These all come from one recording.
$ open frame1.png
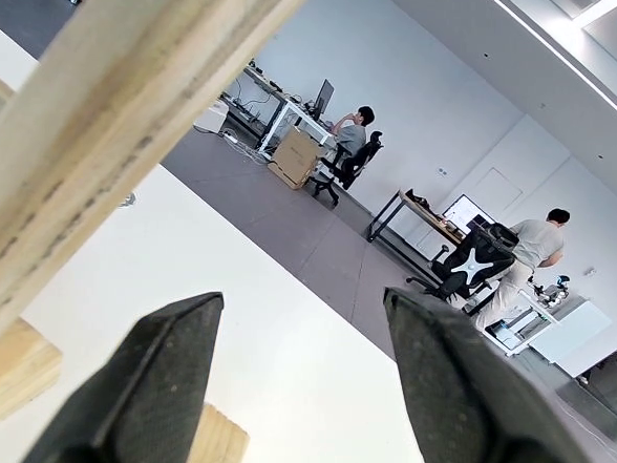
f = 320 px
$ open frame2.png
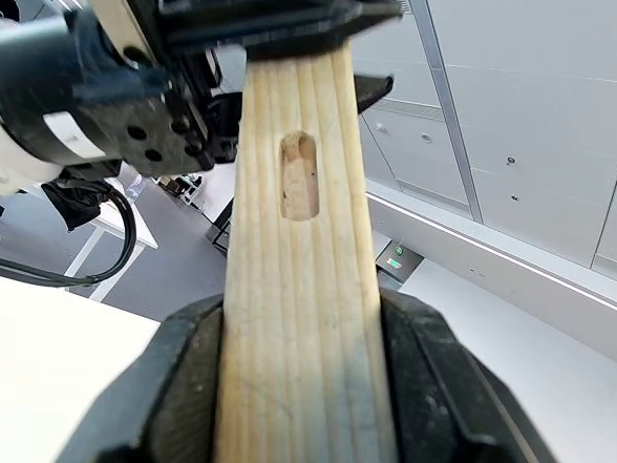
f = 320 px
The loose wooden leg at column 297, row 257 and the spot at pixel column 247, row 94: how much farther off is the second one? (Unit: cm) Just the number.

2.9

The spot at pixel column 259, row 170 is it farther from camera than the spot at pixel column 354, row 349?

yep

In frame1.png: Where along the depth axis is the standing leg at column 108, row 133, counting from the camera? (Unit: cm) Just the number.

7.4

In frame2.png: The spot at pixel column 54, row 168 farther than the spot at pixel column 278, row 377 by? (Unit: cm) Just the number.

8.6

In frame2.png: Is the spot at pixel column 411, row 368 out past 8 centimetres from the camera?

nope

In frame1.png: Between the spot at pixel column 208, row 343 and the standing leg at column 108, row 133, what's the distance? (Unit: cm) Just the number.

5.7

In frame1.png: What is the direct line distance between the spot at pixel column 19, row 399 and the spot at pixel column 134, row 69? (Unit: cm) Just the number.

17.0

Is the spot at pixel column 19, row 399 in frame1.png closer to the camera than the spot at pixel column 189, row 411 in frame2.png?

nope

